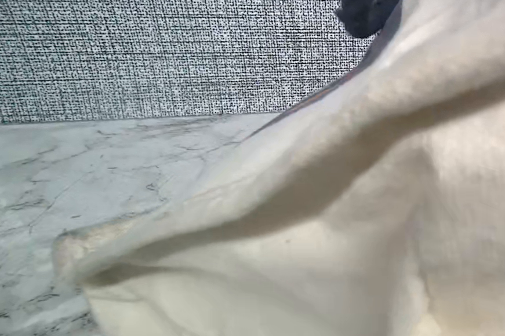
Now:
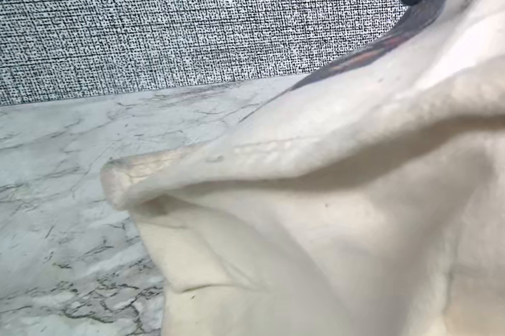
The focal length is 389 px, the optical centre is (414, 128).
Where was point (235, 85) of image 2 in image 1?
[222, 119]
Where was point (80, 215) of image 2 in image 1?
[32, 255]
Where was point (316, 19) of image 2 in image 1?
[310, 59]
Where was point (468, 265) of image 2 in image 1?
moved
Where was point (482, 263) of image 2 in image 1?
moved
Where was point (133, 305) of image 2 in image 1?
out of view
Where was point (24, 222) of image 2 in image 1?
out of view
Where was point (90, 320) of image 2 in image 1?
out of view
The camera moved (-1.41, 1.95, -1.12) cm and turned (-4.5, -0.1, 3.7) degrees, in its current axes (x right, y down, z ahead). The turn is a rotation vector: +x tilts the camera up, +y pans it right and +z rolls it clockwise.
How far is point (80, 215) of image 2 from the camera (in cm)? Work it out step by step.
In image 1: (32, 255)
Lens distortion: small, but non-square pixels can throw off triangulation
Depth ≈ 31.1 cm
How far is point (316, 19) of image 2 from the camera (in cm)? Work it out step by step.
In image 1: (310, 59)
Lens distortion: small, but non-square pixels can throw off triangulation
Depth ≈ 55.0 cm
